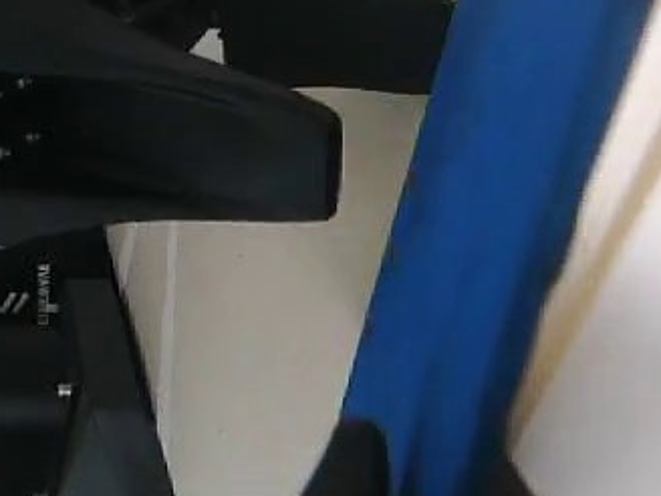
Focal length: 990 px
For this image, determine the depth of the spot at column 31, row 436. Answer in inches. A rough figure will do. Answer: 21 inches.
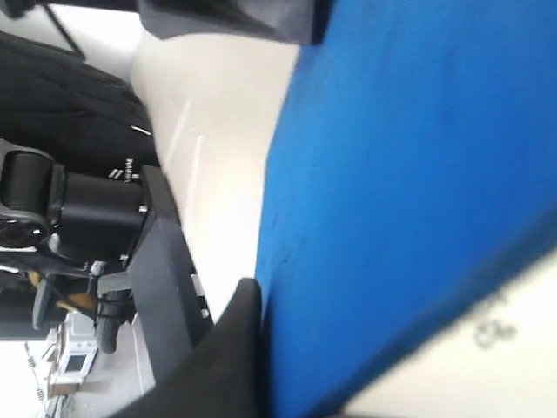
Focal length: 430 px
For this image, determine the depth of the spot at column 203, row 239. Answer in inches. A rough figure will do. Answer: 17 inches.
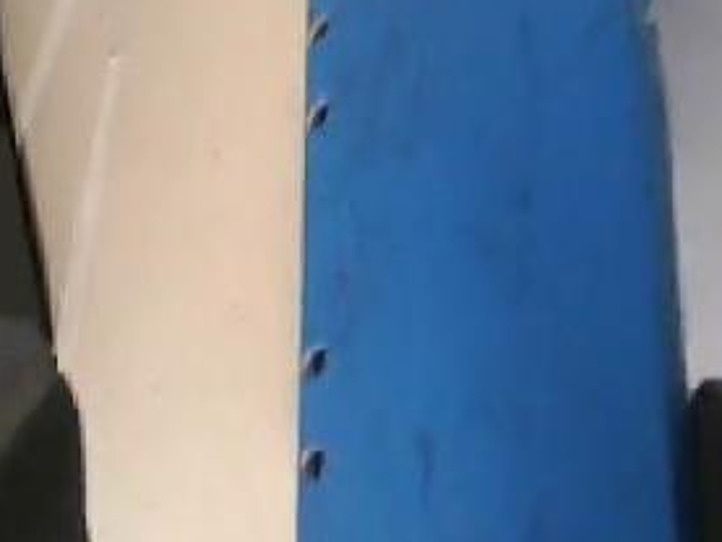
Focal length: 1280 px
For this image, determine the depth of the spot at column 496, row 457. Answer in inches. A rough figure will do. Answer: 6 inches.
